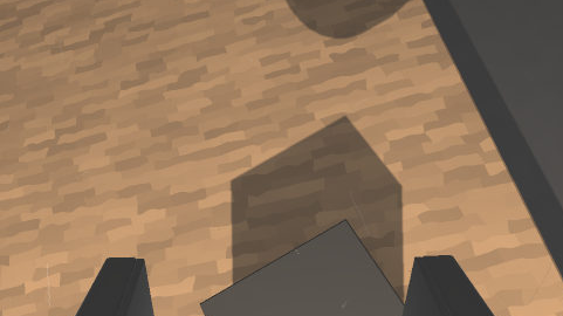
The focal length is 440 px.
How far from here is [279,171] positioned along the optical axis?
337 mm

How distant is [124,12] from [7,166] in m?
0.190

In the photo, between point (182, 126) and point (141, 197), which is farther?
point (182, 126)

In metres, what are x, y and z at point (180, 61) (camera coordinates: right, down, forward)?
(-0.093, -0.089, 0.405)

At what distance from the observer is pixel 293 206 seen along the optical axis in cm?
32.2

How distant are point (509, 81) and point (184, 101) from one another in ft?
2.967

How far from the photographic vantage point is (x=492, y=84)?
1050mm

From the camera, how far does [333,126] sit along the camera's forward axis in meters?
0.348

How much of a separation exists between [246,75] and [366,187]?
146 mm

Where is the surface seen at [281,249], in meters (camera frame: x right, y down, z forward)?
(0.000, 0.064, 0.309)

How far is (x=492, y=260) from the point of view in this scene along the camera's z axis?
28.6 centimetres

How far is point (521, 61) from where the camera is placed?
1067mm

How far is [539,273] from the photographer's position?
27.9cm

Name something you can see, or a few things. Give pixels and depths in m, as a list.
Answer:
- block (308, 313): 0.217 m

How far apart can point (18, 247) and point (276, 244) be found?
8.27 inches

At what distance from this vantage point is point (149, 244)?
325 mm
